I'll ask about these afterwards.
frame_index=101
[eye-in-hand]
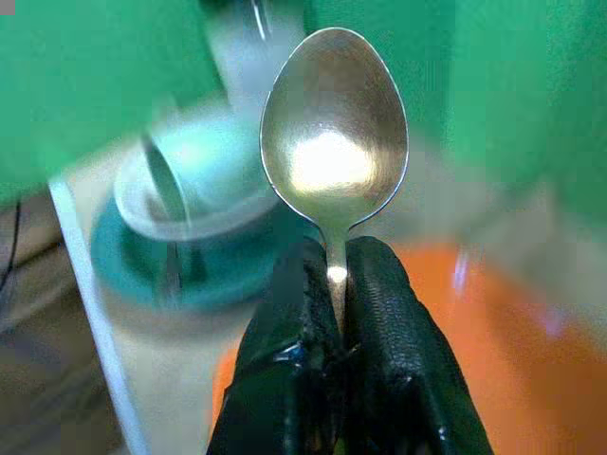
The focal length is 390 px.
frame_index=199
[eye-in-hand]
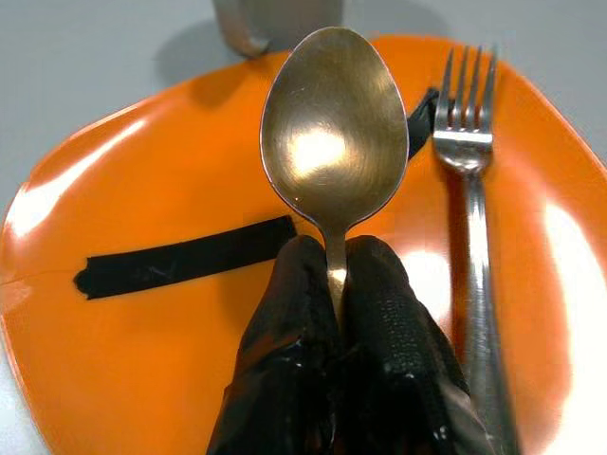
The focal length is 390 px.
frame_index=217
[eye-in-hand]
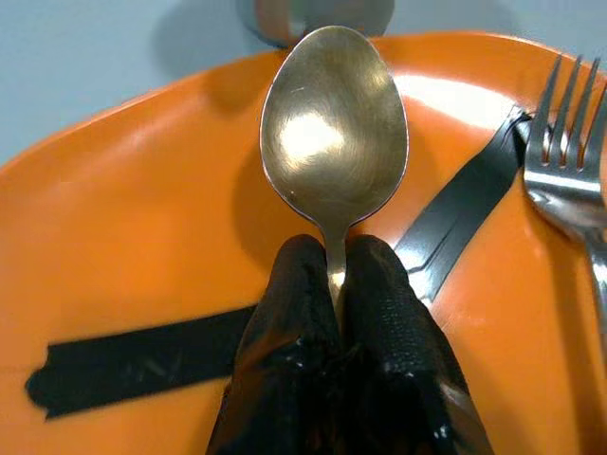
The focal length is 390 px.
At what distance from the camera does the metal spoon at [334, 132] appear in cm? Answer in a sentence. The distance between the camera and the metal spoon at [334, 132] comes out to 10.7 centimetres.
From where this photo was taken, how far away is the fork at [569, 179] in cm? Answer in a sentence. The fork at [569, 179] appears at a camera distance of 11.9 centimetres.
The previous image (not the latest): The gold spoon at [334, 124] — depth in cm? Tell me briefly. The depth of the gold spoon at [334, 124] is 11.0 centimetres.
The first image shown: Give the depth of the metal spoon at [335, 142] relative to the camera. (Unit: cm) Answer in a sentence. Seen from the camera, the metal spoon at [335, 142] lies at a depth of 11.9 centimetres.
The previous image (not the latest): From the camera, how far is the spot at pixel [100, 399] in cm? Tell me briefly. The spot at pixel [100, 399] sits 12.1 centimetres from the camera.
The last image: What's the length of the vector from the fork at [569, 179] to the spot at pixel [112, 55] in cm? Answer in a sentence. Going straight from the fork at [569, 179] to the spot at pixel [112, 55] covers 17.1 centimetres.
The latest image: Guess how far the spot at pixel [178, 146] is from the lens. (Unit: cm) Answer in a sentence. Relative to the camera, the spot at pixel [178, 146] sits at a depth of 12.8 centimetres.
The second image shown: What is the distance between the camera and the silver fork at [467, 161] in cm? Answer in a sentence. The distance between the lens and the silver fork at [467, 161] is 14.6 centimetres.
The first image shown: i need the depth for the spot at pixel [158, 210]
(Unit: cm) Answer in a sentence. Measured from the camera, the spot at pixel [158, 210] is 30.8 centimetres away.
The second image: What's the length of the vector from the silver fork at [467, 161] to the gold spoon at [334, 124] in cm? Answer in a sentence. Between the silver fork at [467, 161] and the gold spoon at [334, 124], the distance is 6.5 centimetres.
